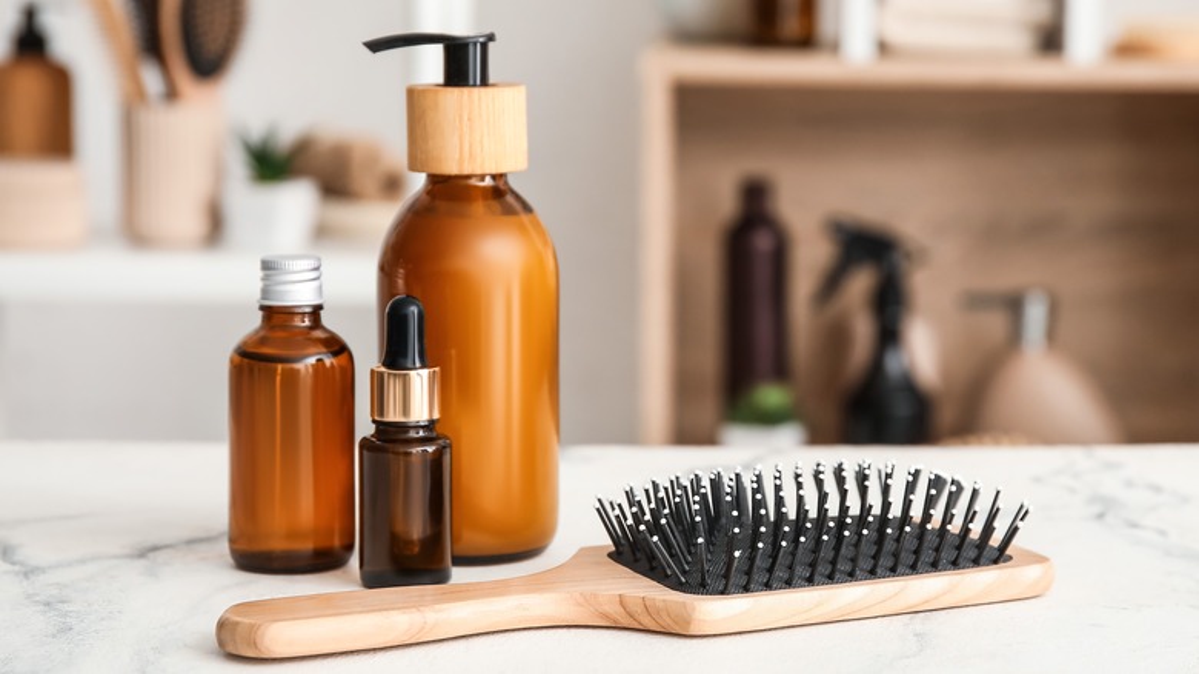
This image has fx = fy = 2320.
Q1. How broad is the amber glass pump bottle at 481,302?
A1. A grasp on the amber glass pump bottle at 481,302 requires a jaw opening of about 57 millimeters.

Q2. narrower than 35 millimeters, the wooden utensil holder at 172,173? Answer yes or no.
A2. no

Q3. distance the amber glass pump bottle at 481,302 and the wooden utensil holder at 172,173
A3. The amber glass pump bottle at 481,302 and the wooden utensil holder at 172,173 are 744 millimeters apart.

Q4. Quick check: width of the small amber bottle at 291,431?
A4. The small amber bottle at 291,431 is approximately 39 millimeters in width.

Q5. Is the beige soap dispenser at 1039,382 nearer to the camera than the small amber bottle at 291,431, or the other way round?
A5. Of the small amber bottle at 291,431 and the beige soap dispenser at 1039,382, the lower depth value goes to the small amber bottle.

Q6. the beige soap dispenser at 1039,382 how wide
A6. The physical width of the beige soap dispenser at 1039,382 comes out to 81 millimeters.

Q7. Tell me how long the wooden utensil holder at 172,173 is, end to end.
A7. The true length of the wooden utensil holder at 172,173, not its pixel size, is 89 millimeters.

